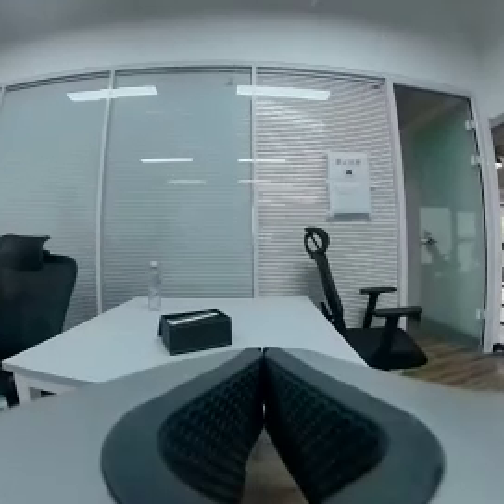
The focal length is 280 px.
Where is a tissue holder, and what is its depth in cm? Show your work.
Pixel: (193, 330)
Edges: (160, 335), (230, 327)
Apparent span = √((230 - 160)² + (335 - 327)²) = 70 px
Actual span ≈ 21.6 cm
Distance = focal length · actual span / apparent span = 280 · 21.6 / 70 = 86.4 cm
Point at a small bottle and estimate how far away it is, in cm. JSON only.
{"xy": [154, 284], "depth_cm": 126.0}
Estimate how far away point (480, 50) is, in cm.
214.3
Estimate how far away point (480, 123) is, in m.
2.083
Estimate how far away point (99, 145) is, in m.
1.834
